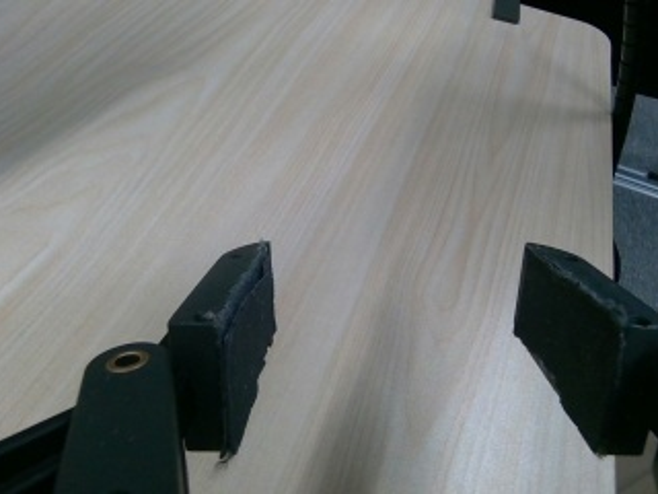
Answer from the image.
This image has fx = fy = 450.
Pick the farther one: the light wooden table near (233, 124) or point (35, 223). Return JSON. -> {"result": "light wooden table near (233, 124)"}
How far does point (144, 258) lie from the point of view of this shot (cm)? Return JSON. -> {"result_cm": 18.6}
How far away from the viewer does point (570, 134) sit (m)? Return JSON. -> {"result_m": 0.254}
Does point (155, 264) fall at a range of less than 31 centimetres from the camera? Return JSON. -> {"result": true}
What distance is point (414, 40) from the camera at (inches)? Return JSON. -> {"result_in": 11.9}
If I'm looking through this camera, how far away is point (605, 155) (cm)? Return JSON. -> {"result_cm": 24.5}
